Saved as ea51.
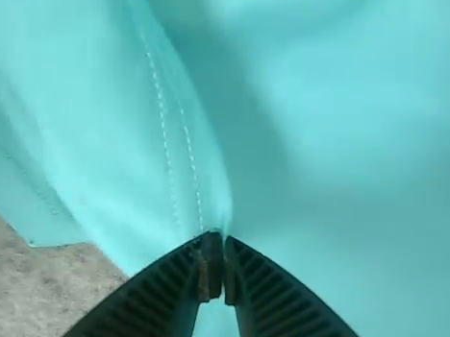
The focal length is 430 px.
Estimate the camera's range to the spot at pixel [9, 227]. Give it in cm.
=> About 18.5 cm
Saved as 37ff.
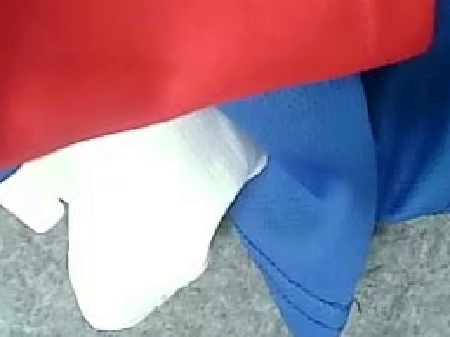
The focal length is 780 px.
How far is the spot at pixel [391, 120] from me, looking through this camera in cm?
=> About 17.2 cm
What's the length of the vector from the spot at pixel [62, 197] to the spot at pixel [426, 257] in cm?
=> About 9.7 cm
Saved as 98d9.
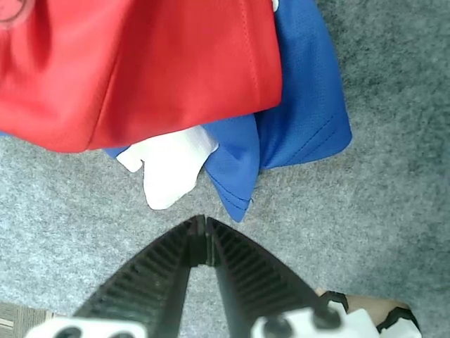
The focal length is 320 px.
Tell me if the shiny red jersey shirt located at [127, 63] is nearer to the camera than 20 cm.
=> Yes
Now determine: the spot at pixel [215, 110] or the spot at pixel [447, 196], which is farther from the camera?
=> The spot at pixel [447, 196]
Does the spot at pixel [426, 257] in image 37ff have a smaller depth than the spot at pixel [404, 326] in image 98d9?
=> Yes
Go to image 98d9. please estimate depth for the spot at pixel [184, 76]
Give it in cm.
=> About 13.9 cm
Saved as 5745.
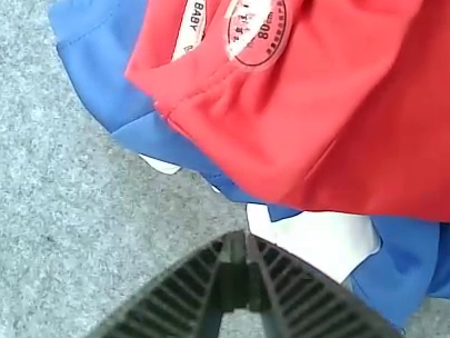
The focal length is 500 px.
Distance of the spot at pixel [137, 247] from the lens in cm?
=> About 31.3 cm
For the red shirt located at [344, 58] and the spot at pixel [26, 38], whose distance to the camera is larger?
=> The spot at pixel [26, 38]
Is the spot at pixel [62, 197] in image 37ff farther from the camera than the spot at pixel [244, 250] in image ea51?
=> Yes
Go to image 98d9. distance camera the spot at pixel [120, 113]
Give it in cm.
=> About 12.0 cm
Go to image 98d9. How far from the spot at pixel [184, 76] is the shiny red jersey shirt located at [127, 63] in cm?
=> About 2.9 cm
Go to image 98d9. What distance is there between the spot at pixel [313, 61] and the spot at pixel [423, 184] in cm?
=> About 12.4 cm
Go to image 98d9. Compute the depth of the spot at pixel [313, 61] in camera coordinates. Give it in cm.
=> About 16.7 cm
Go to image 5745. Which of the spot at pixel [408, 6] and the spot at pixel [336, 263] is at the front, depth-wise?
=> The spot at pixel [408, 6]
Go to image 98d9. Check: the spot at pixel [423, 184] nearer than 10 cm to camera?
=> No
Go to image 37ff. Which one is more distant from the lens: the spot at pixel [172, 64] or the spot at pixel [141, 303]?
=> The spot at pixel [141, 303]
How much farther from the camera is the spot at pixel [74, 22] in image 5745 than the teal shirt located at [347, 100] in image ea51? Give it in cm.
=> 11.7 cm
